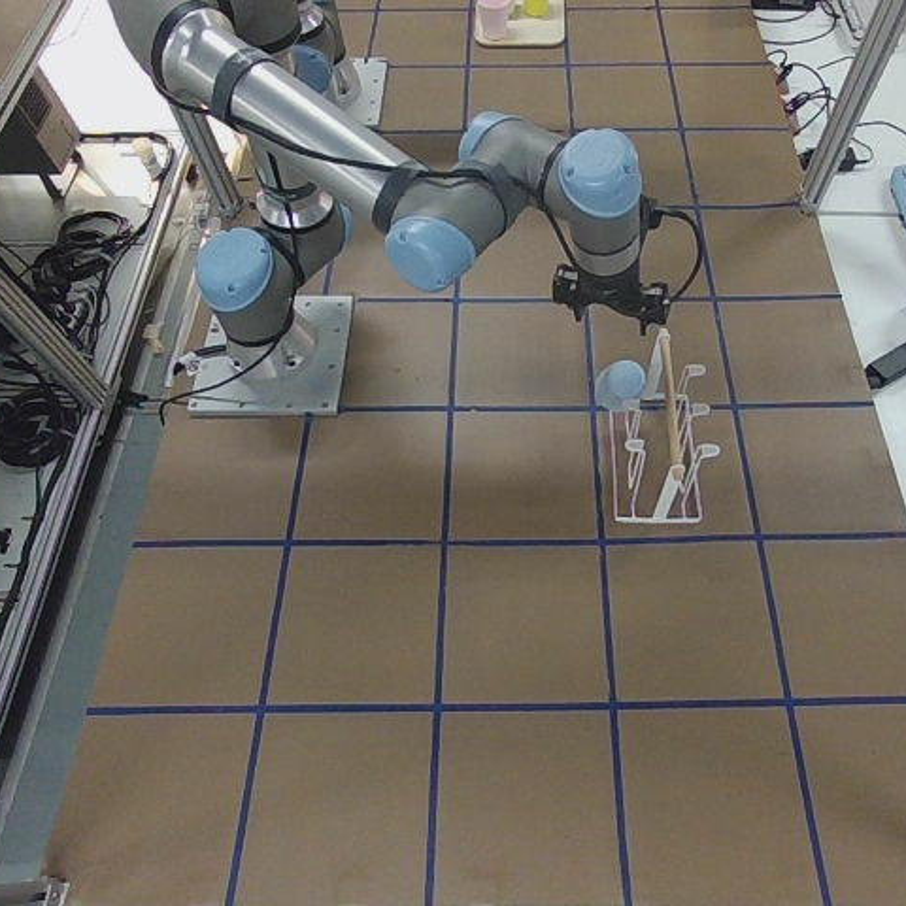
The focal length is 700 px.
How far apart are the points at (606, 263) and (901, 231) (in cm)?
104.7
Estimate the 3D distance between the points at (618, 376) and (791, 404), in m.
0.353
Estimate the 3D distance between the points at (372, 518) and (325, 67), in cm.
89.4
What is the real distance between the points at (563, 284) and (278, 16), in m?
0.439
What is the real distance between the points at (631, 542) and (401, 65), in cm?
129.2
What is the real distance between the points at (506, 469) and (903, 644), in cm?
62.7
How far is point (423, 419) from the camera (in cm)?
117.3
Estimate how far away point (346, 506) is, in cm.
109.4
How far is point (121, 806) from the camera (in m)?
0.888
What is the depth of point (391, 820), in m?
0.880
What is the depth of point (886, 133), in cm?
164.5
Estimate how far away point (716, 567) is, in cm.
104.0
